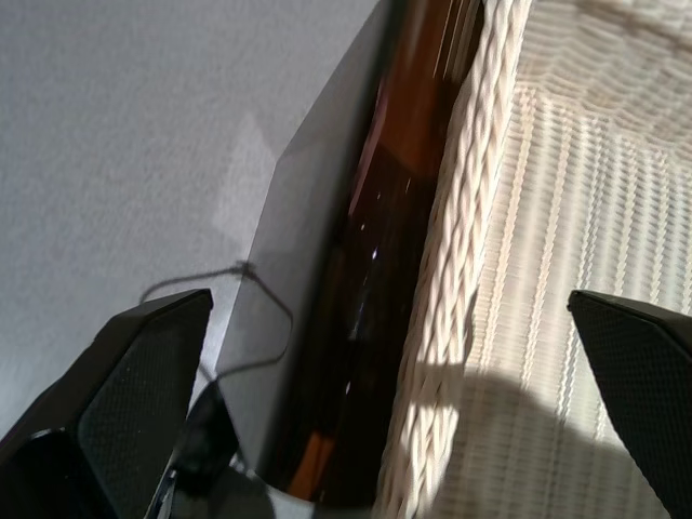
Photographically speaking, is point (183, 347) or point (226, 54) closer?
point (183, 347)

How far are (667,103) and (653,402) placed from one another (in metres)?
0.19

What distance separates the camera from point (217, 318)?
0.50 m

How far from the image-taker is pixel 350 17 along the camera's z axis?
0.57 m

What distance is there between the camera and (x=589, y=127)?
0.22 metres

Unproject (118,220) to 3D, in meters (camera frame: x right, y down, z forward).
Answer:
(-0.264, -0.050, 0.492)

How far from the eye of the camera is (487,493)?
20.0 cm

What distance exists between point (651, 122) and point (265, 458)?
0.26 meters

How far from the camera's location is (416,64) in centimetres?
21.6

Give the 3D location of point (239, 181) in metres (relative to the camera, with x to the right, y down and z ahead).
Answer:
(-0.129, -0.101, 0.524)

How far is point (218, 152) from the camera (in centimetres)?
52.3

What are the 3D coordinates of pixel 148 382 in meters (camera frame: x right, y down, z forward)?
(-0.037, 0.023, 0.079)

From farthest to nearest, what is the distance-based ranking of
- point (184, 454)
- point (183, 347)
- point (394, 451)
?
point (184, 454) → point (394, 451) → point (183, 347)

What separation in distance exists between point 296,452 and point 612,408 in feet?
0.45

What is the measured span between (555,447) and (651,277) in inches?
4.39

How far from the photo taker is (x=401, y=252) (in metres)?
0.20

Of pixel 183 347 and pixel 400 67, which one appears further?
pixel 400 67

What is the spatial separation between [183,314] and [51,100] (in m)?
0.55

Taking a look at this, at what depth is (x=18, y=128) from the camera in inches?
19.10

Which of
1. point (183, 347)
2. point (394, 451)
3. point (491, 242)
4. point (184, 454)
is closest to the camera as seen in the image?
point (183, 347)

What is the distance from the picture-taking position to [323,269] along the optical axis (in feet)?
0.68

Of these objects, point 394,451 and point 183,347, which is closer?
point 183,347

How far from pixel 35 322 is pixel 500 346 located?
494mm
